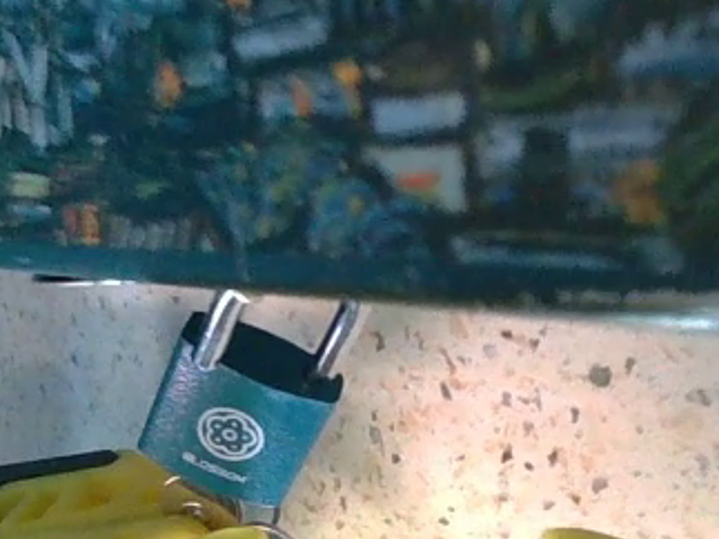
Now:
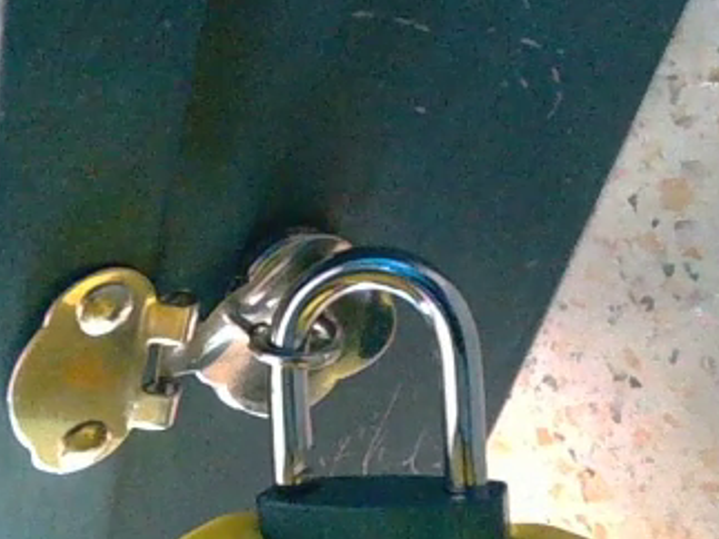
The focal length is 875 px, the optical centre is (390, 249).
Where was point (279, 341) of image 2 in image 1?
moved
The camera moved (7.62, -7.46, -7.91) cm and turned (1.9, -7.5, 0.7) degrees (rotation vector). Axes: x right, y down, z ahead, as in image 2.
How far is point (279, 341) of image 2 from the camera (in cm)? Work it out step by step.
Same point in image 1: it moved, so can't triangulate
Depth: about 8.8 cm
